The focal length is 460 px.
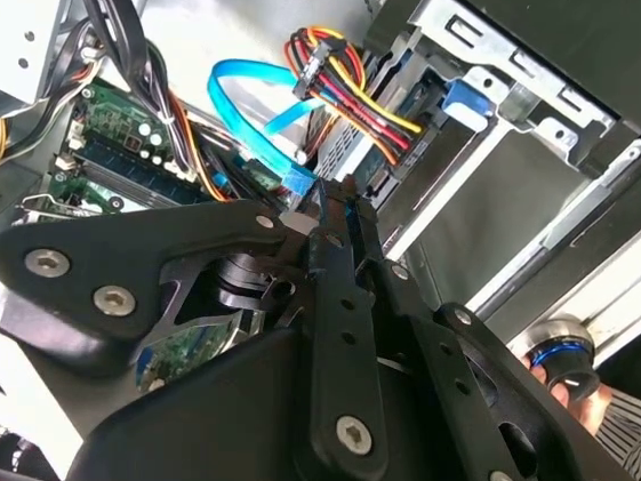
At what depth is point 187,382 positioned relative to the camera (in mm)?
68

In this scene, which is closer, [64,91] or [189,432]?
[189,432]

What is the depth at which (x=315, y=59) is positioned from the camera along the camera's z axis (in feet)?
0.530

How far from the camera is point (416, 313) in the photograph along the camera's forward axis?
0.365 ft

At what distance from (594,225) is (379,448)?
0.150 m

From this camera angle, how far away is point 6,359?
0.068m

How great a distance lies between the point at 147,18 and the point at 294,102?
10.9 cm

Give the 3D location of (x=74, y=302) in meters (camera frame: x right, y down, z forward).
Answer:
(-0.037, 0.009, 0.067)

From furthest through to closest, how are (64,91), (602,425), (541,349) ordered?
(602,425), (541,349), (64,91)

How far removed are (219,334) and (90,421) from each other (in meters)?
0.297

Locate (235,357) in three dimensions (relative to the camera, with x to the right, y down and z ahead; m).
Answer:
(-0.014, 0.020, 0.076)

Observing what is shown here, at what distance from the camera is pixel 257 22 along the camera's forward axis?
291 millimetres

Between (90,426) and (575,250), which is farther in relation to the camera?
(575,250)

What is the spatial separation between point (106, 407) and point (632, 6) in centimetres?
16.8

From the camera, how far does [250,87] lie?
0.313m

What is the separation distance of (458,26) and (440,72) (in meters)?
0.025

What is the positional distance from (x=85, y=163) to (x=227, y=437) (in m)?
0.306

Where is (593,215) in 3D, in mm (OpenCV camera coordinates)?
(104, -10, 174)

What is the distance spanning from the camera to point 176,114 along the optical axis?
0.252 meters

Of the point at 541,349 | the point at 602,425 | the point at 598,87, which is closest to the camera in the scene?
the point at 598,87

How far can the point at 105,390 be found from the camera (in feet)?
0.224

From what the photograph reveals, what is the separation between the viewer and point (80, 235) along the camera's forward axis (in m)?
0.079

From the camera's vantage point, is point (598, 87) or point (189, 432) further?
point (598, 87)
